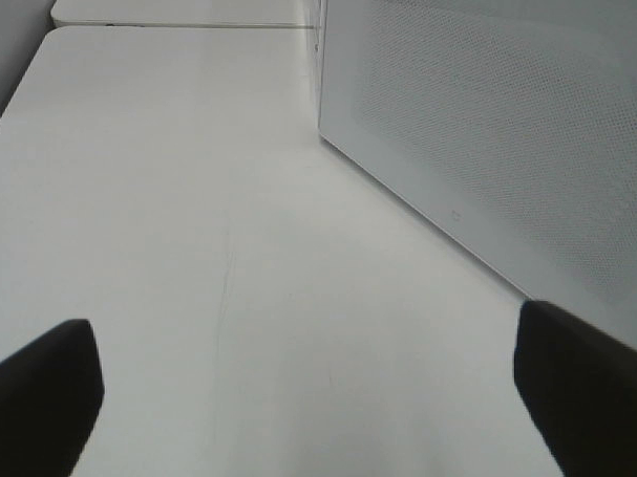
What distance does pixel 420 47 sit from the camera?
36.9 centimetres

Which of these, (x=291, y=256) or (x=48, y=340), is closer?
(x=48, y=340)

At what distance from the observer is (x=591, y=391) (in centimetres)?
9.6

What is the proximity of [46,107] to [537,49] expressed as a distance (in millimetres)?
492

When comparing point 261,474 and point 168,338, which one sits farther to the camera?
point 168,338

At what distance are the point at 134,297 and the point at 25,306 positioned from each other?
0.267 feet

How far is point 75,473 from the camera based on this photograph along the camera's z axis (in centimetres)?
32.9

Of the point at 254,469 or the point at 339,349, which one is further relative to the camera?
the point at 339,349

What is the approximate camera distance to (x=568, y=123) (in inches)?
12.23

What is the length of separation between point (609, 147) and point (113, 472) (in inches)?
13.99

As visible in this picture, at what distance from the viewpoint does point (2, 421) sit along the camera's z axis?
86 mm

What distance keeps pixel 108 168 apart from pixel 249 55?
238 mm

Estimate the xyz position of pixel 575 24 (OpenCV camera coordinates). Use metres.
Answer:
(0.138, -0.115, 0.279)

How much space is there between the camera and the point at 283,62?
2.051 ft

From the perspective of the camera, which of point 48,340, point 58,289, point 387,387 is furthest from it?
point 58,289

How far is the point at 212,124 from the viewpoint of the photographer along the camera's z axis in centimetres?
54.8

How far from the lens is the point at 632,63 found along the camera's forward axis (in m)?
0.266

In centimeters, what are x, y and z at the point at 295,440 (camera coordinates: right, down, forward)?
(-1.5, 13.3, 34.6)

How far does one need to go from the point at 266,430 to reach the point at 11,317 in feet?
0.704

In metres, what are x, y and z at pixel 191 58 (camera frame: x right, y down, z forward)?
(-0.155, -0.220, 0.624)

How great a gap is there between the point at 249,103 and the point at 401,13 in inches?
9.70

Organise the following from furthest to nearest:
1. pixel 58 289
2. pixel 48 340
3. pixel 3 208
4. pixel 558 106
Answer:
pixel 3 208 → pixel 58 289 → pixel 558 106 → pixel 48 340

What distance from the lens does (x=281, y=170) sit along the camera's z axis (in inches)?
19.98
